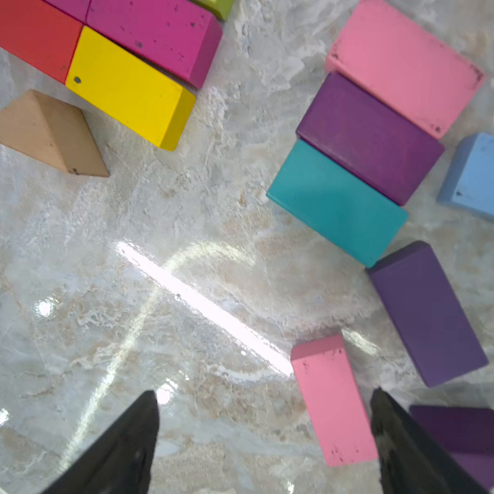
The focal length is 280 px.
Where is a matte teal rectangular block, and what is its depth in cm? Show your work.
Location: (315, 189)
Opposite edges: (282, 166), (390, 241)
Apparent size = √((390 - 282)² + (241 - 166)²) = 131 px
Actual size ≈ 6.1 cm
Distance = focal length × actual size / apparent size = 280 × 6.1 / 131 = 13.0 cm
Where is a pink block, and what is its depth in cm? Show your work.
Location: (386, 54)
Opposite edges: (343, 28), (467, 104)
Apparent size = √((467 - 343)² + (104 - 28)²) = 145 px
Actual size ≈ 6.1 cm
Distance = focal length × actual size / apparent size = 280 × 6.1 / 145 = 11.8 cm
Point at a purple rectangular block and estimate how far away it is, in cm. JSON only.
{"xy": [471, 433], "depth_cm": 13.3}
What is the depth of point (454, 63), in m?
0.115
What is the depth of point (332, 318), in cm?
15.5
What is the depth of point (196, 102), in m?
0.149
